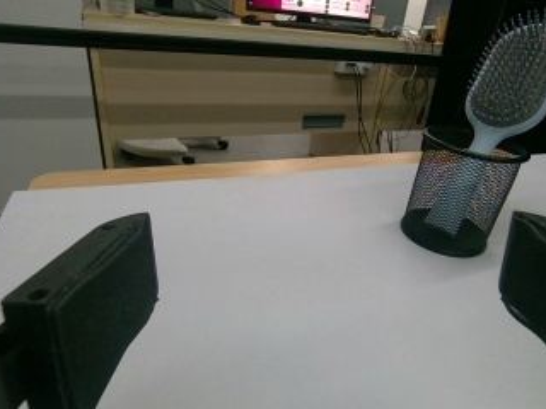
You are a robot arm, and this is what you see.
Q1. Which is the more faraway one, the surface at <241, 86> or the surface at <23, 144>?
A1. surface at <241, 86>

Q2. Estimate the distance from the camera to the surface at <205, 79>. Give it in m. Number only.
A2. 1.37

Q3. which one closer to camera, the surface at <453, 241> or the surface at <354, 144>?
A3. surface at <453, 241>

